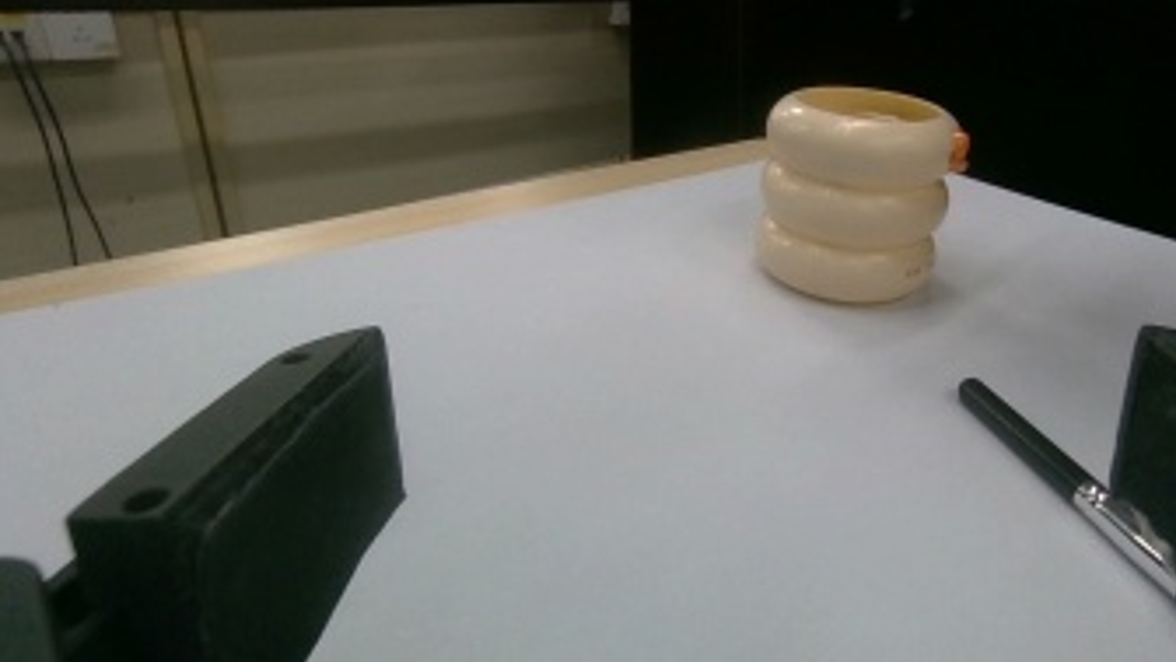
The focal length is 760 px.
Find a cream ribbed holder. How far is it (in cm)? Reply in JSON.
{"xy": [869, 145], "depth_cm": 36.7}
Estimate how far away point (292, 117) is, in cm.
141.5
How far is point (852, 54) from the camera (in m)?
1.361
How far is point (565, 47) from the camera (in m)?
1.787
